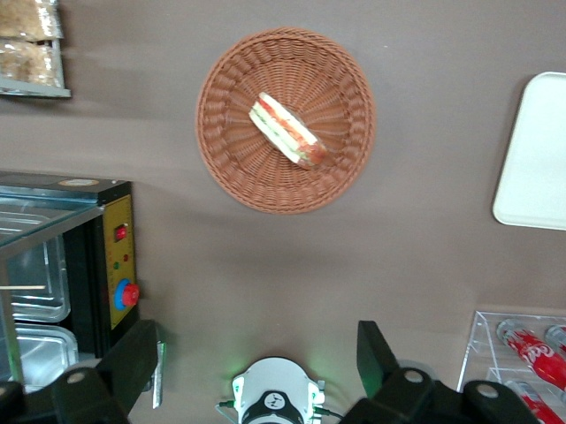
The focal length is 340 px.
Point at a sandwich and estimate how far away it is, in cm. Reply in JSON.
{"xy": [287, 132], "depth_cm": 51.4}
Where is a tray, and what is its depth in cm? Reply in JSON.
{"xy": [531, 160], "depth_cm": 60.8}
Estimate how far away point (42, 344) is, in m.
0.595
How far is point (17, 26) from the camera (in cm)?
55.1
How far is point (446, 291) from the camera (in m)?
0.684
